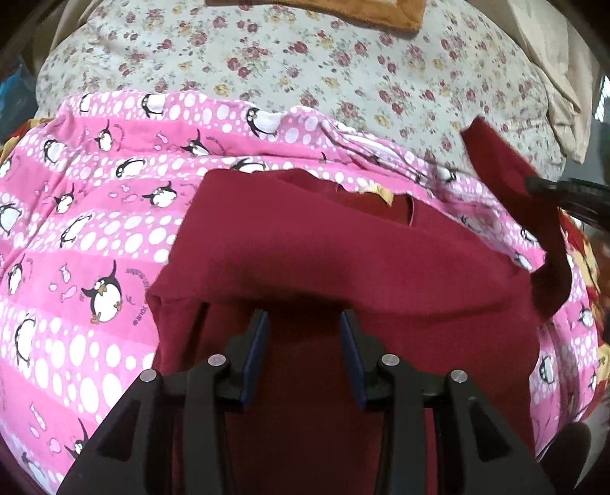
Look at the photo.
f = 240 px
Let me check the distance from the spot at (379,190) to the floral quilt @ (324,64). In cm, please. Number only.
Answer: 24.0
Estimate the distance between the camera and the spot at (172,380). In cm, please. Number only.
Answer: 6.9
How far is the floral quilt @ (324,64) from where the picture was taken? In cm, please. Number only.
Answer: 28.9
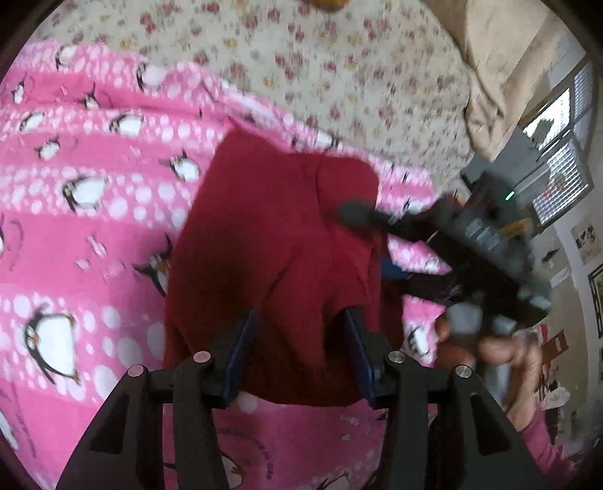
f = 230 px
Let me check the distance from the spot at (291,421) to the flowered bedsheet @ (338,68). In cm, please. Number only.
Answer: 53.6
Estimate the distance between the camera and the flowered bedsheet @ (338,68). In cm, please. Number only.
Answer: 34.7
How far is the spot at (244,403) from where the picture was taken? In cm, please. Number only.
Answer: 13.4
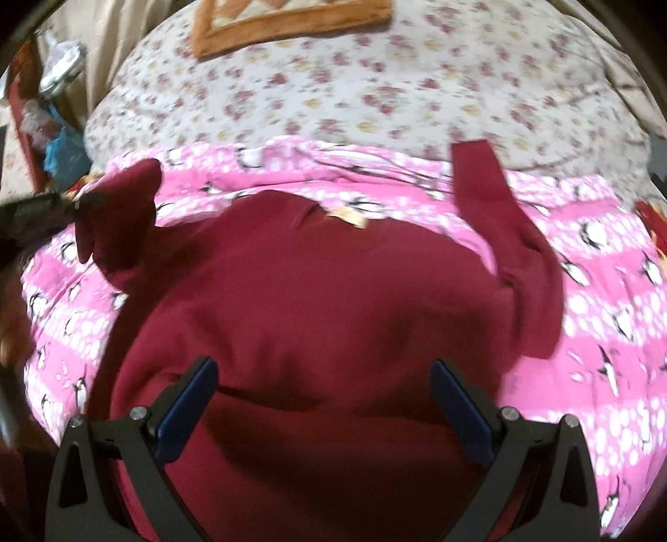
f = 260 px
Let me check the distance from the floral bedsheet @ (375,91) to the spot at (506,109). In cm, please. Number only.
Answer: 22.8
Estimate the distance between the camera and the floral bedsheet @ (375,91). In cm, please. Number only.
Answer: 31.8
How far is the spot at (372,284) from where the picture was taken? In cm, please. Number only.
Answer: 21.4
